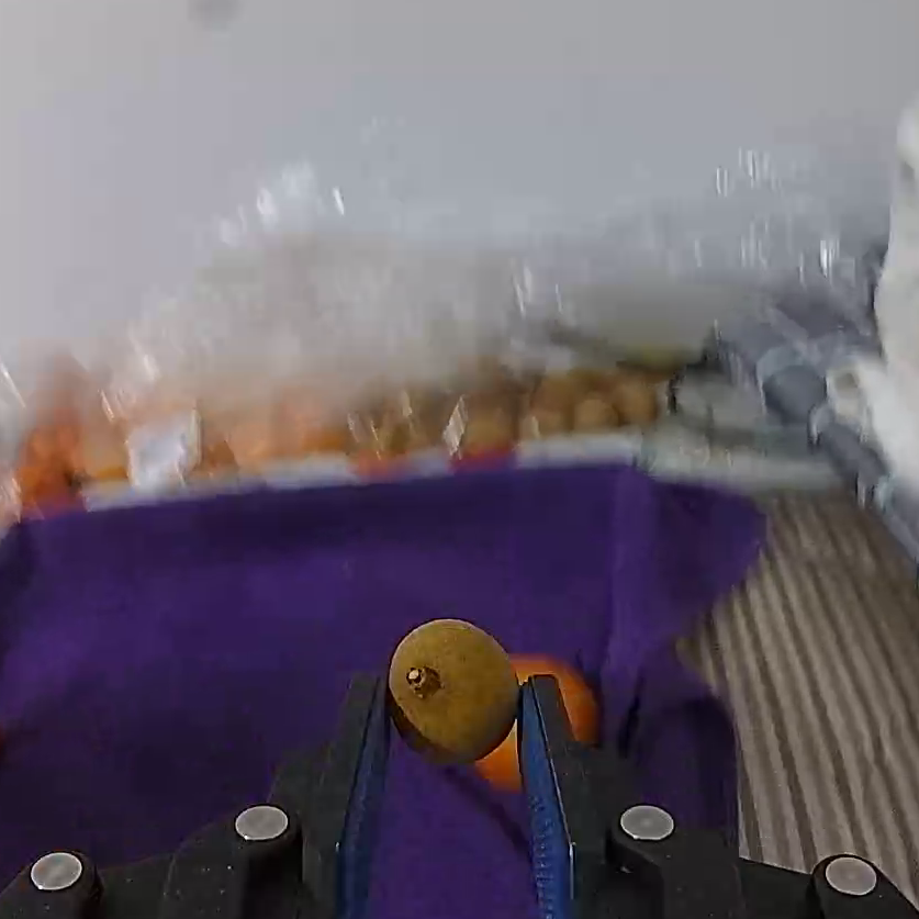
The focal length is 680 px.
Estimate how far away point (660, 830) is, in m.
0.074
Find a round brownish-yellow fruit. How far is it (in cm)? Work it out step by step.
Position in the image: (455, 688)
Endpoints: (454, 619), (454, 762)
Apparent span = 762 − 619 = 143 px
Actual span ≈ 2.4 cm
Distance from the camera = focal length × actual span / apparent span = 680 × 2.4 / 143 = 11.4 cm
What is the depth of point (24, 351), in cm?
40.7
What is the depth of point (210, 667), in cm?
25.6
